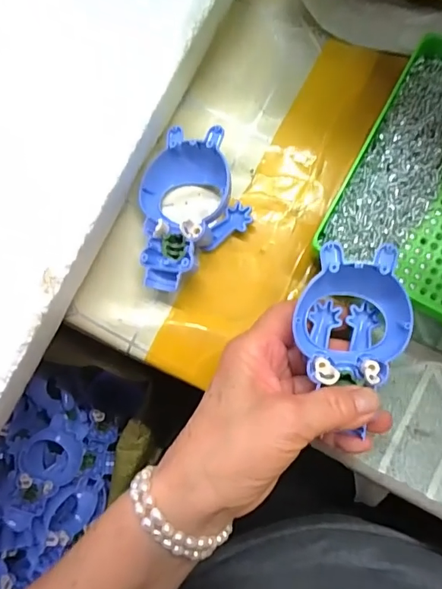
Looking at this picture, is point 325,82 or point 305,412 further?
point 325,82

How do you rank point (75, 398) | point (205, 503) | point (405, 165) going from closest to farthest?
point (205, 503), point (405, 165), point (75, 398)

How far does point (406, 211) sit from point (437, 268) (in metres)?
0.04

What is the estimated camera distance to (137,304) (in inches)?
11.88

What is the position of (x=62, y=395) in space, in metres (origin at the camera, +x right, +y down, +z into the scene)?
(-0.172, 0.109, 0.491)

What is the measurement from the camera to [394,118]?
272 mm

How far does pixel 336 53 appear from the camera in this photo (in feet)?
1.00

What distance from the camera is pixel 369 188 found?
0.27 m

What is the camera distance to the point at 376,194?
0.893ft

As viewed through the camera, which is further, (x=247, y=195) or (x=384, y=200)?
(x=247, y=195)

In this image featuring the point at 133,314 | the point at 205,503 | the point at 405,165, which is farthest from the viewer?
the point at 133,314

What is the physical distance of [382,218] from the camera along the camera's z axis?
0.27m

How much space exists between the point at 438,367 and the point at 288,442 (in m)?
0.13

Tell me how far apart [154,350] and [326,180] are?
0.16 m

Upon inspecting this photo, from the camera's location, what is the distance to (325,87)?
0.30 meters

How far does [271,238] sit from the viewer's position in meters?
0.30

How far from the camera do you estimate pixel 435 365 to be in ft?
0.93

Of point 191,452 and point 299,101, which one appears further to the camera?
point 299,101

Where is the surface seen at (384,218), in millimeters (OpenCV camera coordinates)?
(99, -46, 273)

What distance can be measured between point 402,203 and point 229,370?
5.80 inches

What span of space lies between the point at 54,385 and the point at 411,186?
40.1cm

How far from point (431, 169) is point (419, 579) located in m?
0.27

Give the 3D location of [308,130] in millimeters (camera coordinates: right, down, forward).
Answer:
(59, -110, 305)
